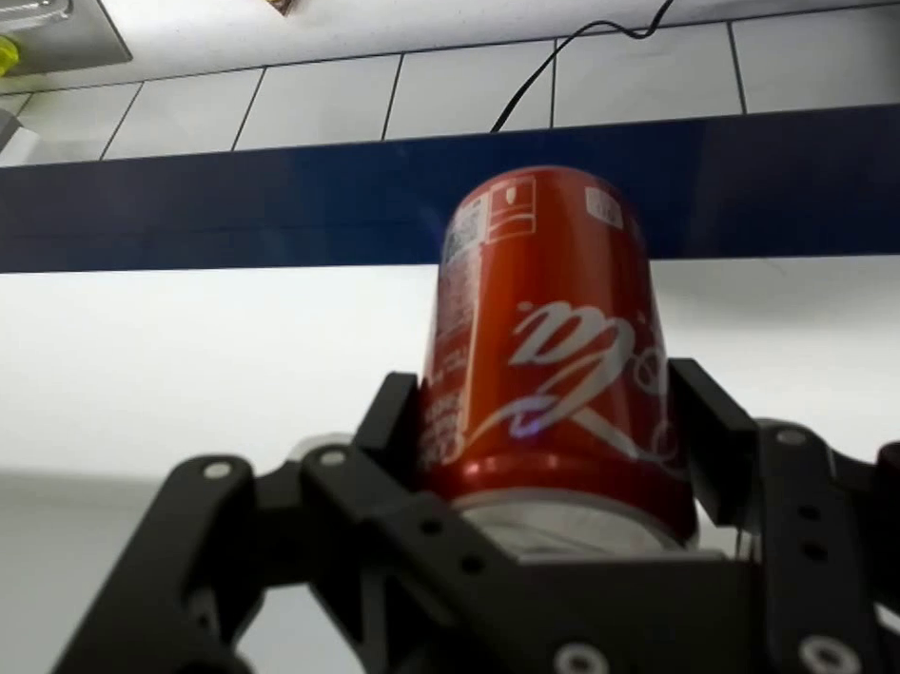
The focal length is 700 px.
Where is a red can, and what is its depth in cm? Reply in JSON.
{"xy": [547, 442], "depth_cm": 12.8}
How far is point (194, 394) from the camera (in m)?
0.379
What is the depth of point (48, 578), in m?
0.552
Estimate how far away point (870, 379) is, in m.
0.274
